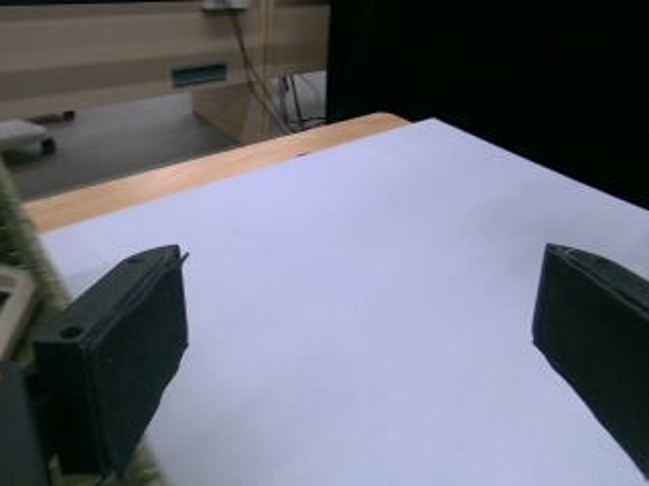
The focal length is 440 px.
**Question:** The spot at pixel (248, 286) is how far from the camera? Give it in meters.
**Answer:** Approximately 0.371m.

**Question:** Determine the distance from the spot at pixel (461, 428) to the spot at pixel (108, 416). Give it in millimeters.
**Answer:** That's roughly 271mm.

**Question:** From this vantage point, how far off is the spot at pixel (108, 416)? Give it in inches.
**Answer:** About 2.5in from the camera.

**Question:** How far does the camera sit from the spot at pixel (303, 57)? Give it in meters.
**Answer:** Roughly 1.788m.

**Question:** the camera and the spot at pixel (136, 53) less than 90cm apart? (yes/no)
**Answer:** No

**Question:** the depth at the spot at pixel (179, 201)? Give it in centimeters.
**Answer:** I'd say 46.5cm.

